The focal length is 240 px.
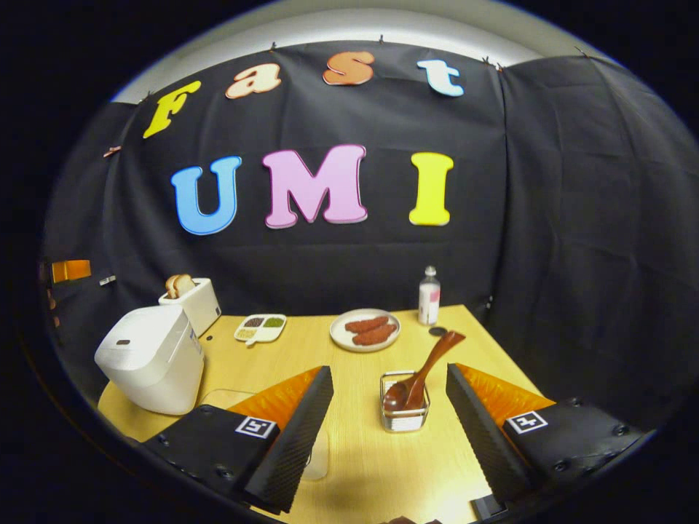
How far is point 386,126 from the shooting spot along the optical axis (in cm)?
72.2

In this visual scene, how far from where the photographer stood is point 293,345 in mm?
626

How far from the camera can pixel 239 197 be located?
2.460 ft

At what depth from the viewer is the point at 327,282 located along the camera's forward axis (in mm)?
860

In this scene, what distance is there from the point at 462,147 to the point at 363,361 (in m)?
0.947

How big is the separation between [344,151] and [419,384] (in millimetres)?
793

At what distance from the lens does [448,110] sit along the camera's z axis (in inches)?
28.21

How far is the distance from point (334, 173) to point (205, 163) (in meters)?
0.521

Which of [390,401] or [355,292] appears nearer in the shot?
[390,401]

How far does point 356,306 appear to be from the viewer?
2.913ft

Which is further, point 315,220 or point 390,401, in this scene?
point 315,220

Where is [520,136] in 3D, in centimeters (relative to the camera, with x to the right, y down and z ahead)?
(71.6, -65.2, 67.7)

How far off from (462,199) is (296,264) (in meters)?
0.703

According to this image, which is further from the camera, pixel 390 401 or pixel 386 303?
pixel 386 303

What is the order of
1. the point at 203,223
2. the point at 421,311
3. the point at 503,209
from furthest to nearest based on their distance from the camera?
the point at 503,209
the point at 203,223
the point at 421,311

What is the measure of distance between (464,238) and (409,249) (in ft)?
0.817

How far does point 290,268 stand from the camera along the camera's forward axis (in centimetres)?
84.1

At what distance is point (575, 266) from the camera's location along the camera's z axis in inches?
19.78

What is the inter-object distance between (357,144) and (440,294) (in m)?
0.749

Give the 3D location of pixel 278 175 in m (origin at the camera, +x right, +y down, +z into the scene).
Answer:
(-0.256, -0.339, 0.737)

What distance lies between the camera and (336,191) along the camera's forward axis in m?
0.773

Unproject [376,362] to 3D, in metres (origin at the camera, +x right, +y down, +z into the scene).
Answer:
(0.060, 0.279, 0.523)

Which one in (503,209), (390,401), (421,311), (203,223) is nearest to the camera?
(390,401)
